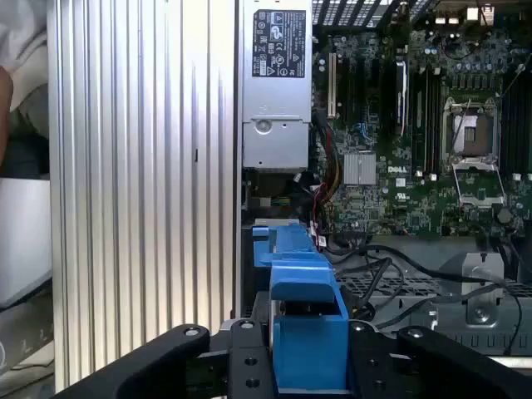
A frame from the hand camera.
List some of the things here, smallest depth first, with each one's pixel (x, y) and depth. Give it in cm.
1. black cable: [446, 298]; 35.4 cm
2. black cable: [435, 274]; 42.3 cm
3. black cable: [370, 266]; 45.7 cm
4. green motherboard: [414, 188]; 45.9 cm
5. black cable: [499, 248]; 46.2 cm

